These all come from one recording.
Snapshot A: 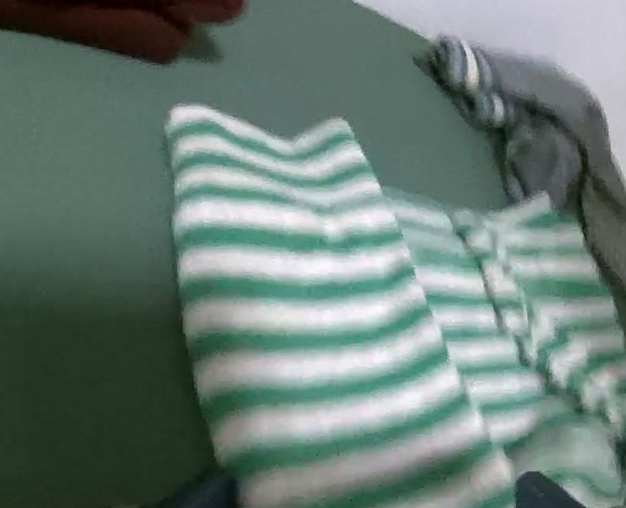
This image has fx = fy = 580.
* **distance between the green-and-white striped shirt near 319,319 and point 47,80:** 15 cm
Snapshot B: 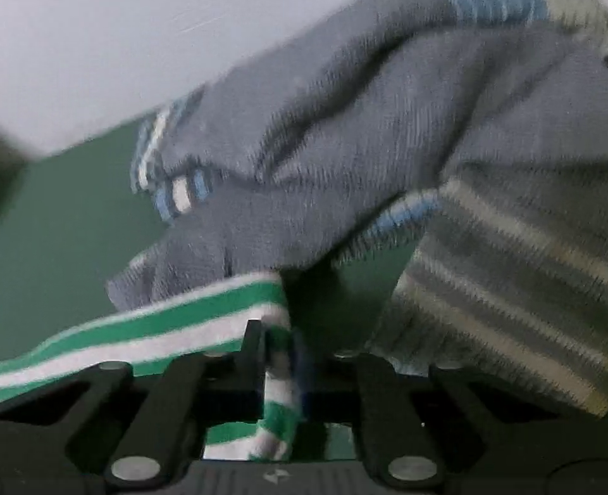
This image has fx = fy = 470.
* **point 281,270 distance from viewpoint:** 19 cm
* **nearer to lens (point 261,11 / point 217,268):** point 217,268
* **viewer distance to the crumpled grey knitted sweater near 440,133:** 19 cm
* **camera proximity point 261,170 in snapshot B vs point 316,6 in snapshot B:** point 261,170 in snapshot B
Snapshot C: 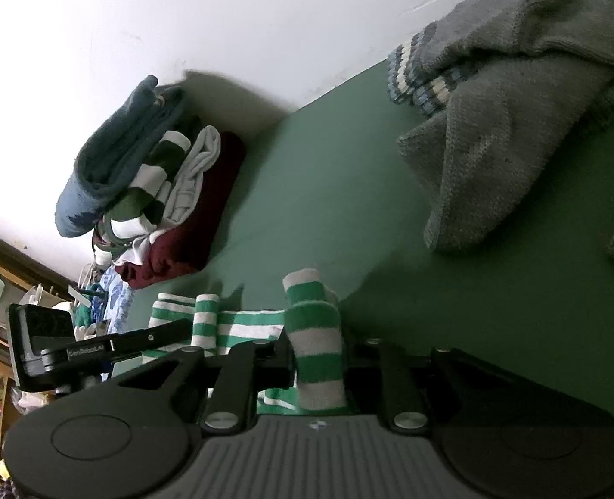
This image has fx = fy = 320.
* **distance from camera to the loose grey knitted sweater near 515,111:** 11 cm
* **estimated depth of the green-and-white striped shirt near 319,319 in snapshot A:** 20 cm
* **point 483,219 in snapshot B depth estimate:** 19 cm
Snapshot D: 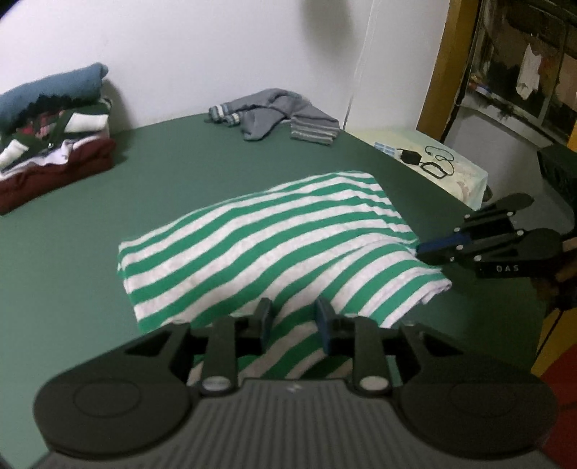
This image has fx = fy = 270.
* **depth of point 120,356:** 6 cm
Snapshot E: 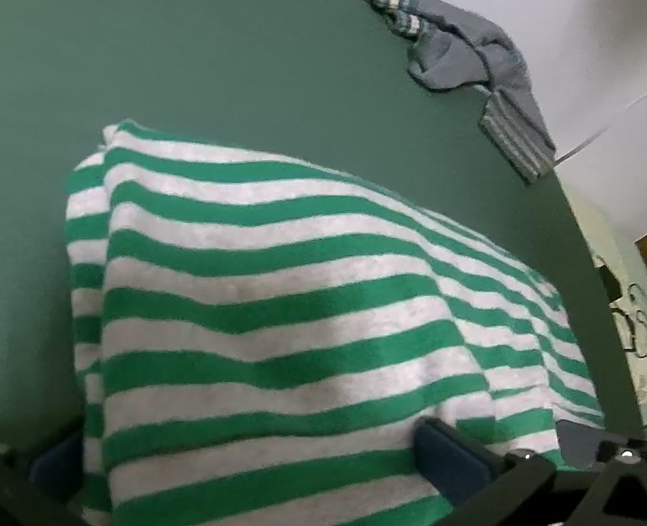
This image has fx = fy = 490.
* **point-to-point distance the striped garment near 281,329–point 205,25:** 25 cm
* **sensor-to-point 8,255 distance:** 15 cm
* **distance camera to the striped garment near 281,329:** 16 cm
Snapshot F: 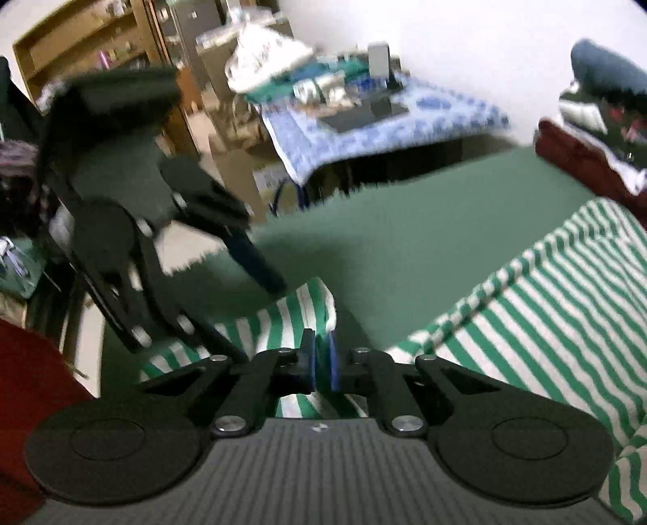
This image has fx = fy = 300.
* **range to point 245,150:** 120 cm
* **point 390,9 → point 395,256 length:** 88 cm
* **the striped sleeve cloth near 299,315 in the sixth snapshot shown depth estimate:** 22 cm
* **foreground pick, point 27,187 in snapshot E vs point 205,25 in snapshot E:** point 27,187 in snapshot E
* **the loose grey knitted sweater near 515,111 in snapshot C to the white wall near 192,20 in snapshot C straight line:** 34 cm
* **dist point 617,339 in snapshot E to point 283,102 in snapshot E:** 41 cm
